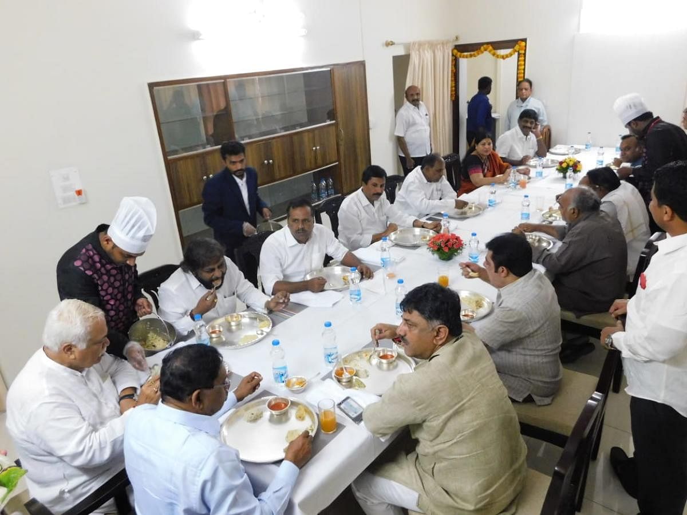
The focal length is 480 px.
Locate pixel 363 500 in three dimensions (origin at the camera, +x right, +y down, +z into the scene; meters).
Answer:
(0.09, 1.04, 2.05)

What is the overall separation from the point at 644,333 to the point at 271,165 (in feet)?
14.4

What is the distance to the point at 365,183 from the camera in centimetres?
416

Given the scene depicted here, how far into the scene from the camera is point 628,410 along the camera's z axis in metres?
3.04

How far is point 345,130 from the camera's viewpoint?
6.41 m

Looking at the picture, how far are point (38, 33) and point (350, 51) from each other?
3769 mm

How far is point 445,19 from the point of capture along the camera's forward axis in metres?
7.84

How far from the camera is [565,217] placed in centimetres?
327

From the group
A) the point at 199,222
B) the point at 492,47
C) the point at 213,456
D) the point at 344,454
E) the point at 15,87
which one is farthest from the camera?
the point at 492,47

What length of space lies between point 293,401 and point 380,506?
58cm

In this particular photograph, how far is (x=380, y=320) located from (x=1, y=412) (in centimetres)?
308

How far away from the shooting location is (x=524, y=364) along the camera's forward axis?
231 cm

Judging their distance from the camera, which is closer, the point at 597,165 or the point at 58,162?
the point at 58,162

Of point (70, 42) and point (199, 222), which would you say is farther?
point (199, 222)

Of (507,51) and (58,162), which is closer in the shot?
(58,162)

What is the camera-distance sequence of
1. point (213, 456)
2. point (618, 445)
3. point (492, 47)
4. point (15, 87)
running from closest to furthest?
point (213, 456)
point (618, 445)
point (15, 87)
point (492, 47)

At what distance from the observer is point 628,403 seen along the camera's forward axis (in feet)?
10.3

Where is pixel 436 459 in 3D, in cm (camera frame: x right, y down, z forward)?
(35, 76, 178)

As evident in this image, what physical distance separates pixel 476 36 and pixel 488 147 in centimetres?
350

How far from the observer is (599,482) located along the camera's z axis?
256cm

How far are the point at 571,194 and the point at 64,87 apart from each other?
388 cm

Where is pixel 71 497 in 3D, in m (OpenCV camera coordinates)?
(-1.06, 0.93, 1.85)

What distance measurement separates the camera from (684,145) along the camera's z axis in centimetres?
404
